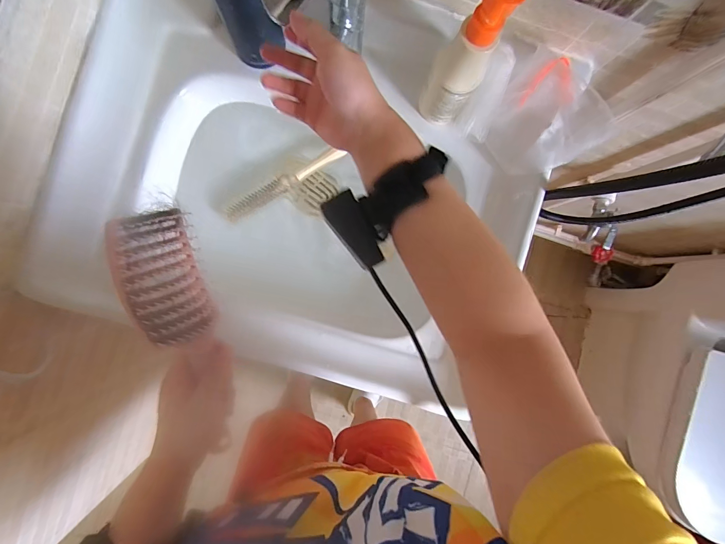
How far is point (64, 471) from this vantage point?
2.161 ft

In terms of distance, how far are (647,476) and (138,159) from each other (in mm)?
1260

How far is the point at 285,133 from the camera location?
1.946 feet

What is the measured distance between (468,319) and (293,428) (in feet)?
1.682

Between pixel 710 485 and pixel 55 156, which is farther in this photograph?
pixel 710 485

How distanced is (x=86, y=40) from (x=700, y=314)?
1.220m

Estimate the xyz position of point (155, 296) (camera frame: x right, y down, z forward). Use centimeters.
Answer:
(-17.5, 2.1, 30.9)

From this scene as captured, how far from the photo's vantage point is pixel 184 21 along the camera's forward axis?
0.470m

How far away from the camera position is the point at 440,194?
0.271m

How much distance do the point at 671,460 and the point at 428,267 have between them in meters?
0.970

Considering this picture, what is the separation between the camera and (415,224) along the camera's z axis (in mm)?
277

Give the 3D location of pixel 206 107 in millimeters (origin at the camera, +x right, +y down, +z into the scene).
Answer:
(-222, -235, 522)

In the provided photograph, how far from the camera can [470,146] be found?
47.5 cm

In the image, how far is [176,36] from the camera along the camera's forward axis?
470mm

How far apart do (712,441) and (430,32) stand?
119.0 centimetres

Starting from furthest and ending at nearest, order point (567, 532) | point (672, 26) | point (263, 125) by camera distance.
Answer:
point (263, 125) > point (672, 26) > point (567, 532)

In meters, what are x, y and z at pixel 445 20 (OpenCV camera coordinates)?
(0.097, -0.293, 0.427)

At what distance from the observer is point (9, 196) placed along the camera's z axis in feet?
1.330

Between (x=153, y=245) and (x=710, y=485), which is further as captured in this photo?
(x=710, y=485)

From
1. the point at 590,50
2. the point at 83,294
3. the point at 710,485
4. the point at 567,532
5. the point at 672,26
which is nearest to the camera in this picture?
the point at 567,532

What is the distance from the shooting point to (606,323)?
1.096m

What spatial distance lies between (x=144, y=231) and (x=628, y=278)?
131.8cm
